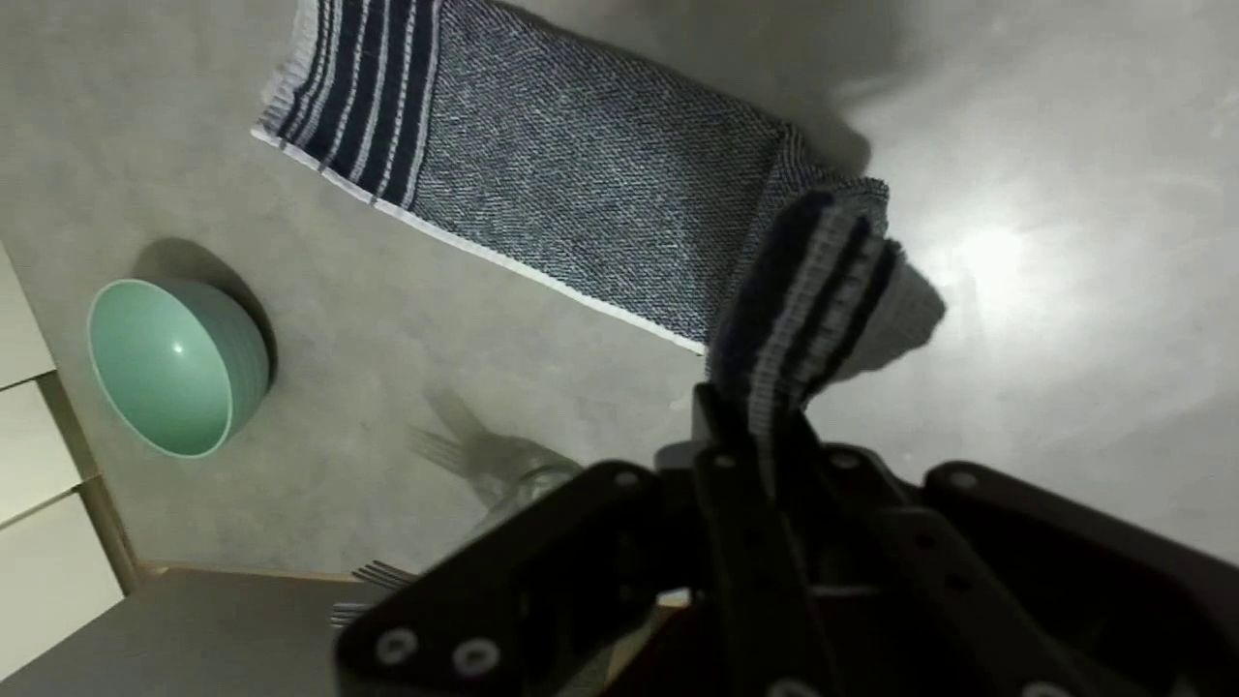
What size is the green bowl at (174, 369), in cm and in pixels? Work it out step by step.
Actual span ≈ 15.9 cm
Edges: (110, 282), (240, 428)
Span in the image = √((240 − 110)² + (428 − 282)²) = 195 px
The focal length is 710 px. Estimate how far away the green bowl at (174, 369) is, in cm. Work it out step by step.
Depth = focal length × actual span ÷ span in the image = 710 × 15.9 ÷ 195 = 57.9 cm
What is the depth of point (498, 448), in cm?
55.6
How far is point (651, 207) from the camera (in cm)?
43.5
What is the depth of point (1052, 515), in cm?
10.9
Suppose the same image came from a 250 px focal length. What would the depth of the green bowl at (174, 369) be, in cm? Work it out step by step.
Depth = focal length × actual span ÷ span in the image = 250 × 15.9 ÷ 195 = 20.4 cm
